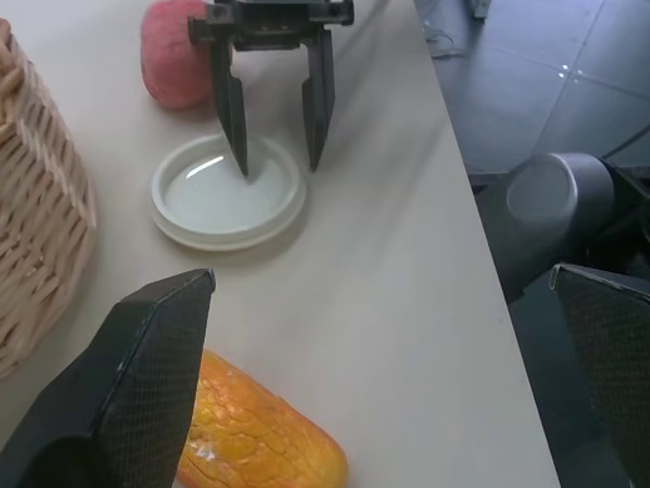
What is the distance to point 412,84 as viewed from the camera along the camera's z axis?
0.323m

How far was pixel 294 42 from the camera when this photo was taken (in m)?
0.266

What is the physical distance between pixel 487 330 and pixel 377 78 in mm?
183

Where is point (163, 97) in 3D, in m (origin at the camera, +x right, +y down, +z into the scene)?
(-0.100, -0.091, 0.306)

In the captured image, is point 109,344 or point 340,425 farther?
point 340,425

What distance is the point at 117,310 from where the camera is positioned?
7.6 centimetres

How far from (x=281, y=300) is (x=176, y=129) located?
0.135 m

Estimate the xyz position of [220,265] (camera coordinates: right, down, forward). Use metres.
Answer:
(-0.054, 0.011, 0.253)

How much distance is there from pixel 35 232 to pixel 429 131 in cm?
21.8

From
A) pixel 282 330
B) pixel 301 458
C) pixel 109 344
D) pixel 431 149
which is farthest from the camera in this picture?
pixel 431 149

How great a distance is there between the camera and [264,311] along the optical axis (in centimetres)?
23.7

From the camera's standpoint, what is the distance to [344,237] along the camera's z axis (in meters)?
0.261

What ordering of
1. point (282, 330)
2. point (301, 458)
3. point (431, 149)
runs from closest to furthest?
point (301, 458) → point (282, 330) → point (431, 149)

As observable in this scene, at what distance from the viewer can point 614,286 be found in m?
0.083

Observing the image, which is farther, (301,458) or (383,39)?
(383,39)

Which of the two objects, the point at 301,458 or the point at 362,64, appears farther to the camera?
the point at 362,64

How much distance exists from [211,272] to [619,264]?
0.385 m

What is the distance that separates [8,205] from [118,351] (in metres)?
0.150

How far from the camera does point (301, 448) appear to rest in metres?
0.180

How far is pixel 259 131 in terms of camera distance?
0.300 metres

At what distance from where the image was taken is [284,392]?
0.712 feet

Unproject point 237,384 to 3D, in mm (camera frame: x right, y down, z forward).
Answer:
(-35, 57, 200)

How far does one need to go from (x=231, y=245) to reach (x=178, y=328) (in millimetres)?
174
